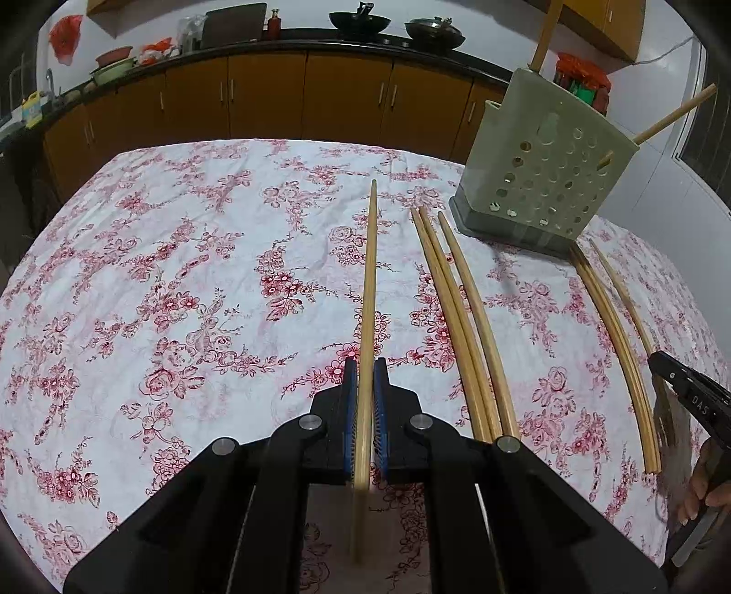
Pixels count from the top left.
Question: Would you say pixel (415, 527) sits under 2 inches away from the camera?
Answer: no

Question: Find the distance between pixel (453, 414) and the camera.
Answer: about 4.9 inches

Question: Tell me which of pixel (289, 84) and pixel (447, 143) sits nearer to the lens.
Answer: pixel (289, 84)

